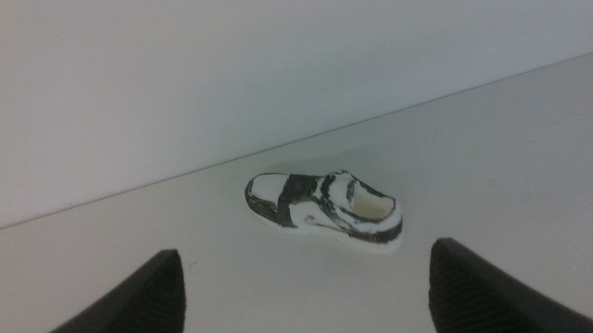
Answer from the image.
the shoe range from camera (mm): 399
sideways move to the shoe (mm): 25 to the right
